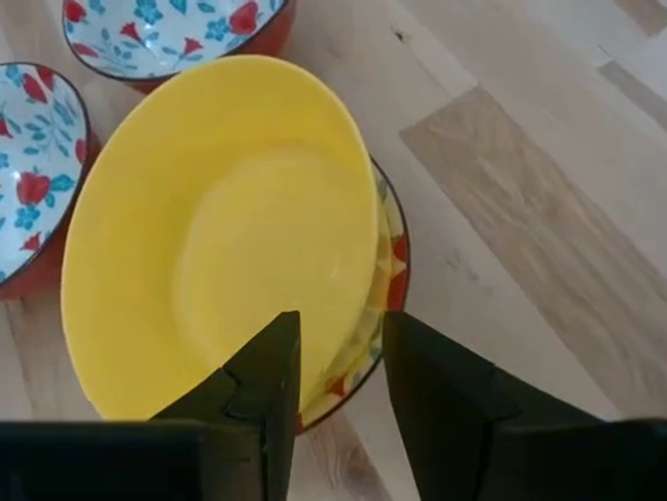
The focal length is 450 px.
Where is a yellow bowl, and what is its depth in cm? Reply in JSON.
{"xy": [232, 238], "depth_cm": 17.4}
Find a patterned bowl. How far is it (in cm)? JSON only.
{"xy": [399, 253], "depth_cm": 13.5}
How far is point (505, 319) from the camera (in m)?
0.180
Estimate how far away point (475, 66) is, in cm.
21.8
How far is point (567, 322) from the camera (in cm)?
17.4
